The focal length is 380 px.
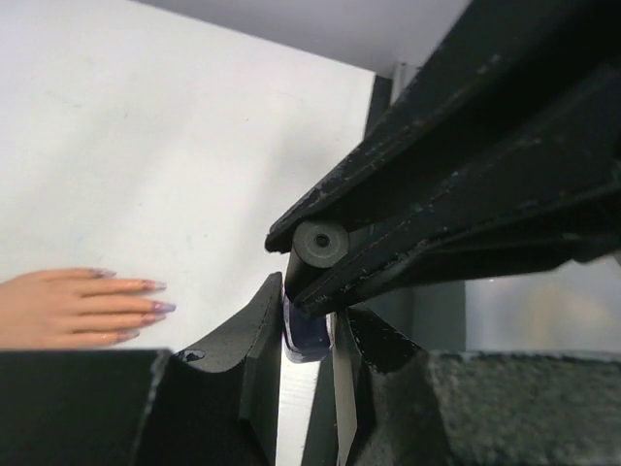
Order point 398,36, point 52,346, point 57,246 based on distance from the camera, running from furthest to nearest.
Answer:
point 398,36
point 57,246
point 52,346

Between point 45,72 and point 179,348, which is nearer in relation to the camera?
point 179,348

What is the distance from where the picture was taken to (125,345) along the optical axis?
0.384 metres

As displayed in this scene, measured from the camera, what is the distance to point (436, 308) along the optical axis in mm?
465

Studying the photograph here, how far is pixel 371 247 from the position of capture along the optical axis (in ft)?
0.291

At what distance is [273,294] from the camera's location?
0.399 feet

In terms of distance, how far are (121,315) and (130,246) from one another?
0.295ft

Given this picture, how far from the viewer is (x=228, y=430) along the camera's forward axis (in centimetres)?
5.9

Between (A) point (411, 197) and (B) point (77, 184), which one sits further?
(B) point (77, 184)

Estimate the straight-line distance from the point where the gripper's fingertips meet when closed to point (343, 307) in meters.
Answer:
0.043

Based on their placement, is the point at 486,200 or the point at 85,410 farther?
the point at 486,200

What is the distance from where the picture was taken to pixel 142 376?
0.035m

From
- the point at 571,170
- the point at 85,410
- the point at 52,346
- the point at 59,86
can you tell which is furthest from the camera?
the point at 59,86

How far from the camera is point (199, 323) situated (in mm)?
409

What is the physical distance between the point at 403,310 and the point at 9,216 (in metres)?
0.470

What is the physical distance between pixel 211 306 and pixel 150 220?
0.135 meters

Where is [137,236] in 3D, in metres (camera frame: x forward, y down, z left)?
(0.449, -0.003, 0.208)

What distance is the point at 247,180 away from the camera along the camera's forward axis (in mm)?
523

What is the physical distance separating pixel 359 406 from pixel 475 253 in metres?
0.061

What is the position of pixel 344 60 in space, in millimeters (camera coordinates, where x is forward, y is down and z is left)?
(759, -357, -64)

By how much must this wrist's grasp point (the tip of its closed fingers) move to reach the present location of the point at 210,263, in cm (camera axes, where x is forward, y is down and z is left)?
(29.9, 1.2, 11.9)

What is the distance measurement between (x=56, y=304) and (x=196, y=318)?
132 millimetres

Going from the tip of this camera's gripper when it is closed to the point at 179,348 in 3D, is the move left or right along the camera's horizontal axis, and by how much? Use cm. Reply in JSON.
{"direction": "left", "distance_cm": 13.6}

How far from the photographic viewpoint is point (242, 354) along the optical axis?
7.7cm

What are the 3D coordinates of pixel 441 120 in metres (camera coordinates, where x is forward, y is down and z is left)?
(0.080, -0.025, -0.027)

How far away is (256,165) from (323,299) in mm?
463

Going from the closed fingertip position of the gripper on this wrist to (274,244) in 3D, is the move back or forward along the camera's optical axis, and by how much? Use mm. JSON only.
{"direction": "back", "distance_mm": 44}
